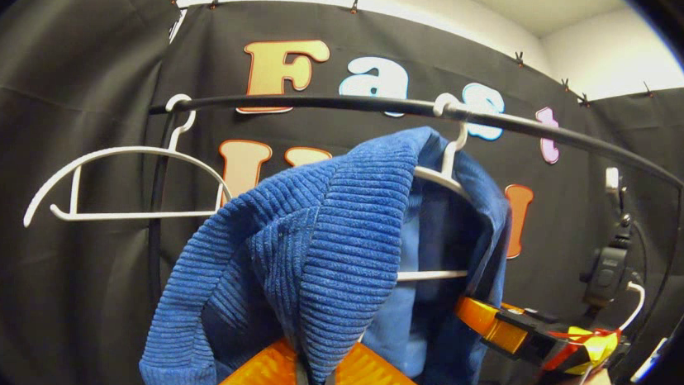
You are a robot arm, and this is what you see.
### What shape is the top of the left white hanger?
It is a curved arch with a hook on top.

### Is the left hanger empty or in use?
Empty

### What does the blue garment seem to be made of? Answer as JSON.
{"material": "corduroy"}

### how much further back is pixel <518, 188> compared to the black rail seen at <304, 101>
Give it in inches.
22.2

